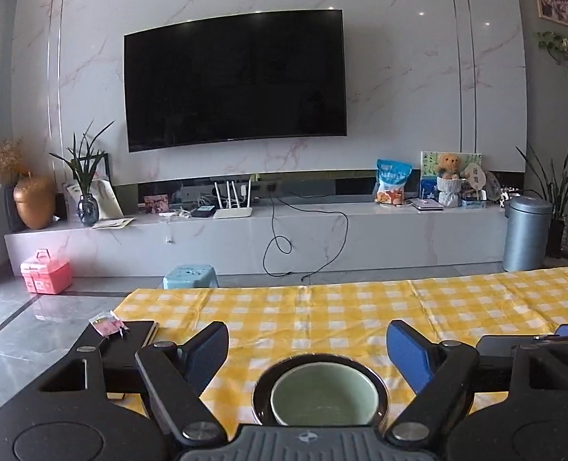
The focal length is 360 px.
point (95, 355) depth estimate: 0.09 m
point (91, 73) distance to camera: 1.82 m
point (233, 137) observed depth: 1.84 m
viewer distance to point (244, 142): 1.93 m
